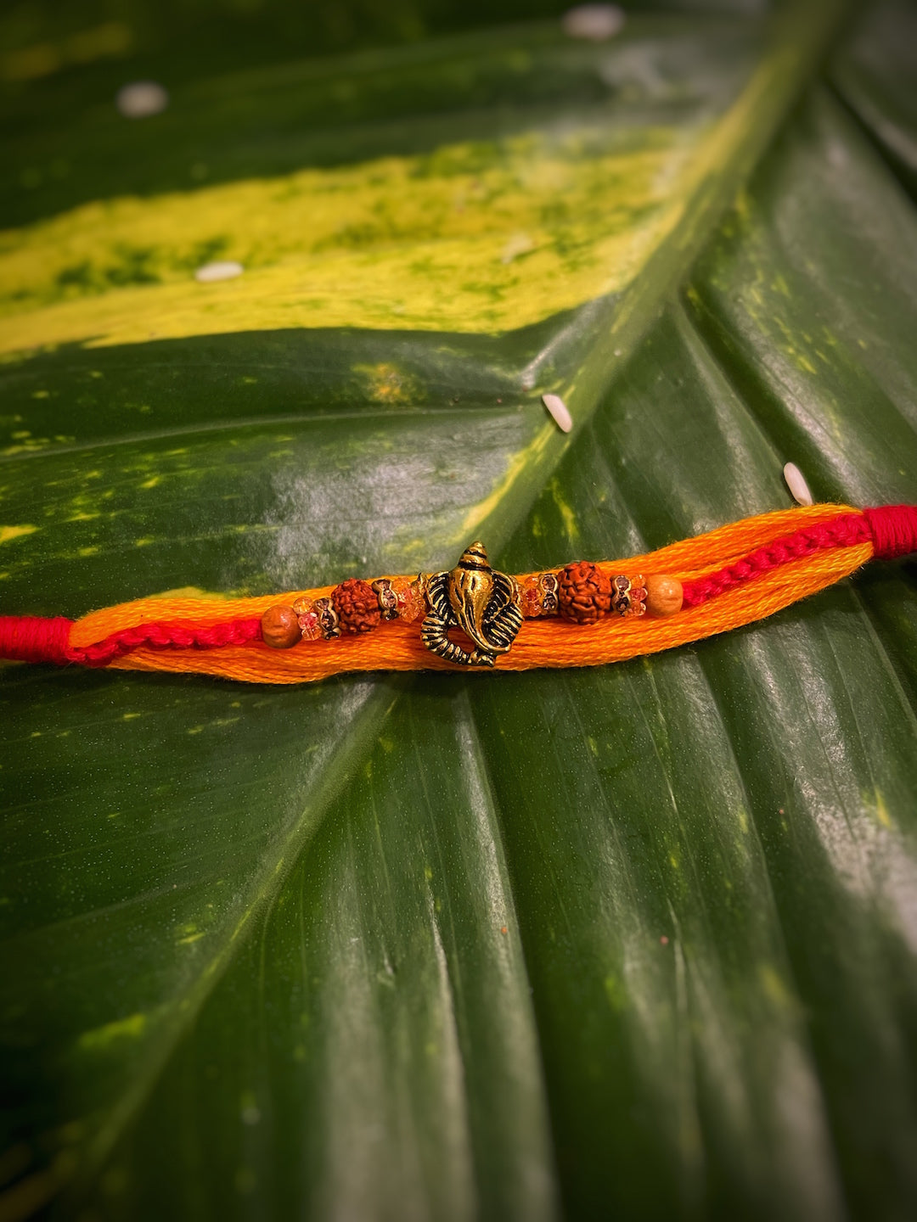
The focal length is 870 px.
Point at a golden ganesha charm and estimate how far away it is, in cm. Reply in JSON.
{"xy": [472, 610], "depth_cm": 13.2}
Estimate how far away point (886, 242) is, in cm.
16.7
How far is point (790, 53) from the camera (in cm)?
18.0
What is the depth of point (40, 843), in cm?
13.4
